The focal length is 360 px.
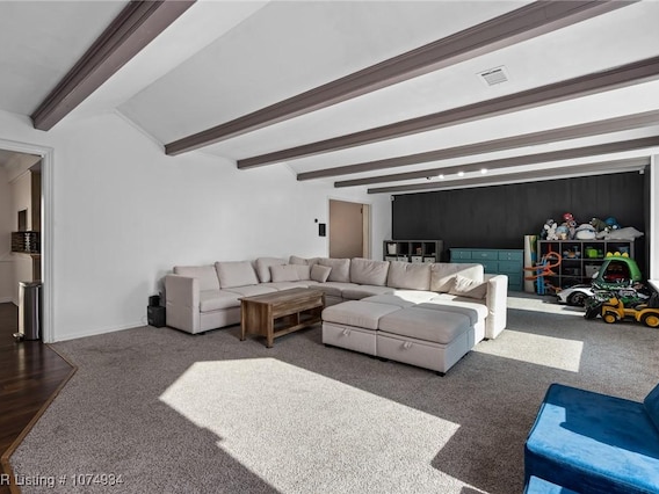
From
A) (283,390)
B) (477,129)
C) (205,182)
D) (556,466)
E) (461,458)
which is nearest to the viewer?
(556,466)

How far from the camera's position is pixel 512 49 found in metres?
2.74

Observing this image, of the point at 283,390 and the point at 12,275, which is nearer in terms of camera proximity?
the point at 283,390

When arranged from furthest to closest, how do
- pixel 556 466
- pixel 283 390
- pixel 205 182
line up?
pixel 205 182 > pixel 283 390 > pixel 556 466

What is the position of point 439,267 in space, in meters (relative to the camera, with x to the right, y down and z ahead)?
(1.51, 0.28, 5.12)

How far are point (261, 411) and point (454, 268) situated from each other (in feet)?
11.1

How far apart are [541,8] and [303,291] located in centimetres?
367

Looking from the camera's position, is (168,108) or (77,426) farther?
(168,108)

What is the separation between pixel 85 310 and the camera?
14.1 ft

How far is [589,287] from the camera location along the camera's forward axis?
6.83 meters

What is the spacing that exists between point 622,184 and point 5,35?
30.8ft

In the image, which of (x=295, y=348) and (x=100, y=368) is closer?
(x=100, y=368)

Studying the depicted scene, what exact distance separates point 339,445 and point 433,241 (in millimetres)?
7804

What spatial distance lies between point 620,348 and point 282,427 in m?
3.79

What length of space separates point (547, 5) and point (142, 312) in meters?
5.17

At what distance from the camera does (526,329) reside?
4.77m

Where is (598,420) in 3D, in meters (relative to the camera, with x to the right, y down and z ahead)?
(1.25, 0.81, 1.75)

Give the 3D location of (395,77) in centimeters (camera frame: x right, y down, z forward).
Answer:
(50, -130, 280)

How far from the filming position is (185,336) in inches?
170

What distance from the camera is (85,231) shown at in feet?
14.0

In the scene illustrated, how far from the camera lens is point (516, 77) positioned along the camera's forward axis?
3.13 metres

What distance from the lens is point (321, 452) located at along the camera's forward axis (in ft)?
6.64

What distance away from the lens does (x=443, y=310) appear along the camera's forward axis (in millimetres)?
3808
